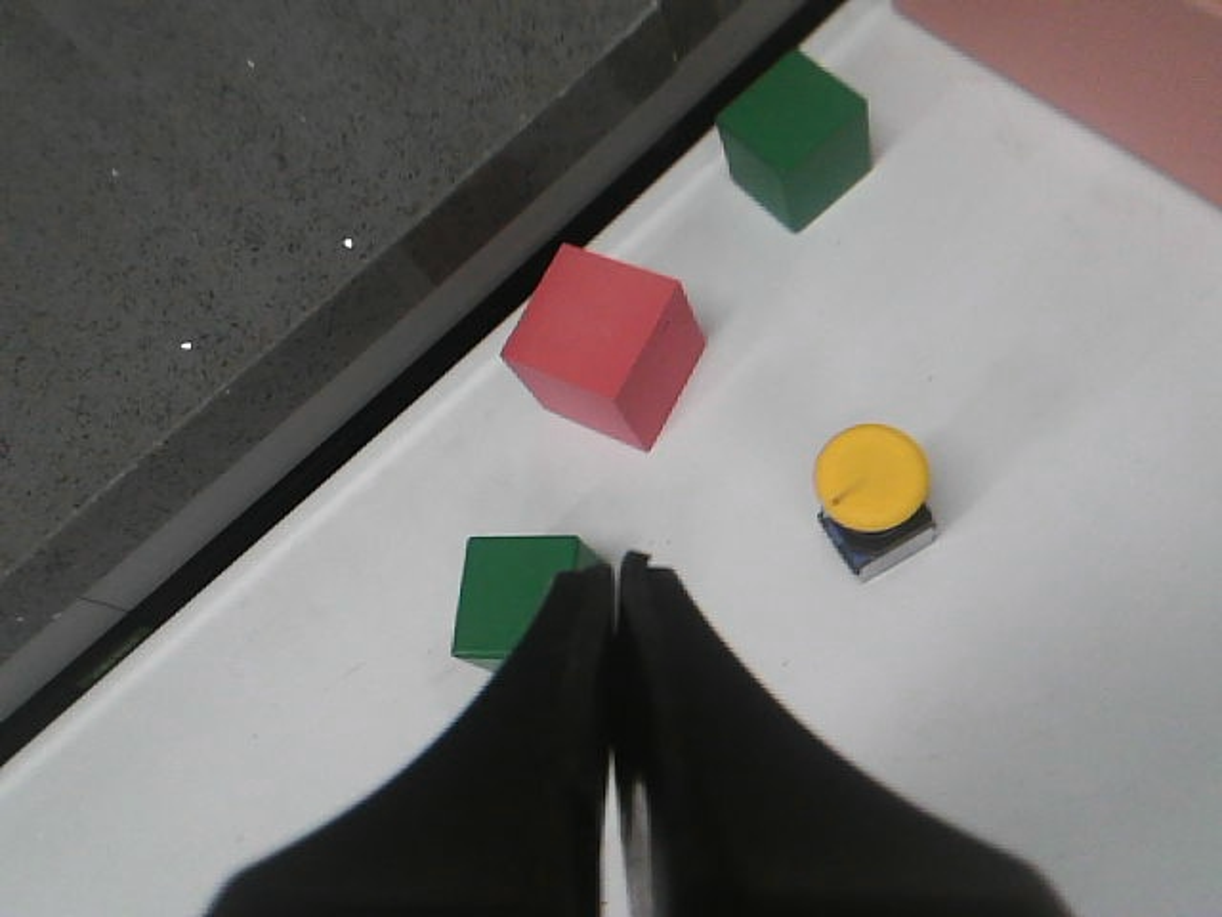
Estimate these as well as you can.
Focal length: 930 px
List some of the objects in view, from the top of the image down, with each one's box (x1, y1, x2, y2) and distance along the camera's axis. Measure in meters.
1. green cube: [716, 52, 871, 231]; 0.414 m
2. red cube: [502, 245, 705, 451]; 0.390 m
3. yellow cylinder: [813, 424, 930, 533]; 0.319 m
4. dark blue cube: [819, 504, 938, 581]; 0.359 m
5. green cube: [453, 535, 601, 671]; 0.373 m

